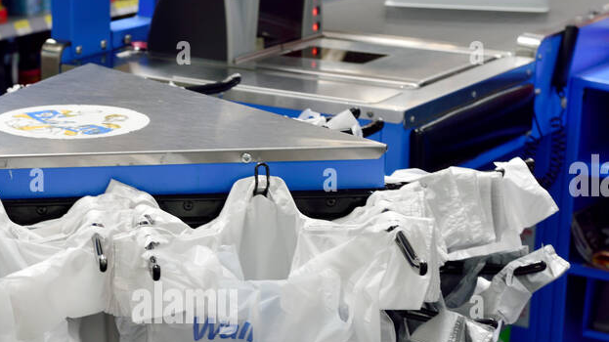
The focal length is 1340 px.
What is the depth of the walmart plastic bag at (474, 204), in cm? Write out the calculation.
Endpoints: (371, 209), (541, 186)
Actual size ≈ 22.9 cm
Size in pixels = √((541 - 371)² + (209 - 186)²) = 172 px
Distance = focal length · actual size / size in pixels = 1340 · 22.9 / 172 = 178.4 cm
